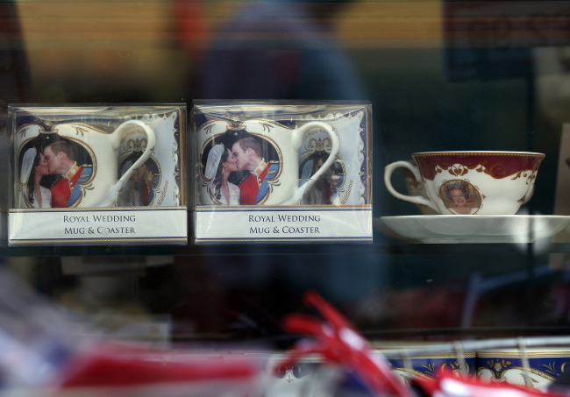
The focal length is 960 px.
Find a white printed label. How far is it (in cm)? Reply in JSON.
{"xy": [97, 226], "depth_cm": 77.4}
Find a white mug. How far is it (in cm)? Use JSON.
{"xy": [73, 164], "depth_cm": 77.5}
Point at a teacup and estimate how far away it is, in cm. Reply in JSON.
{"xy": [470, 180], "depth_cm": 79.6}
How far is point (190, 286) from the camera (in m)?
0.905
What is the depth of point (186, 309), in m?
0.906
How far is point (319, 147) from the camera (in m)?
0.787
